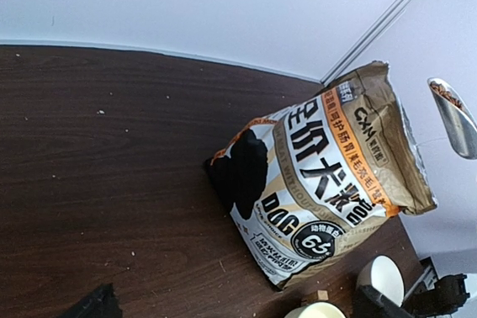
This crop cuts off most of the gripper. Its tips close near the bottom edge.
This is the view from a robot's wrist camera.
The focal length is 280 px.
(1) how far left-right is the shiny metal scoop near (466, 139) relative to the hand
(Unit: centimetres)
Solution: 24.6 to the right
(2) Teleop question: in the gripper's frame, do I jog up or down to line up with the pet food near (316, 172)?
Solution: down
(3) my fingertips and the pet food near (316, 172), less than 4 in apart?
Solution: Nope
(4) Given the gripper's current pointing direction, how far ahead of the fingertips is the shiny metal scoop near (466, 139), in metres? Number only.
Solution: 0.159
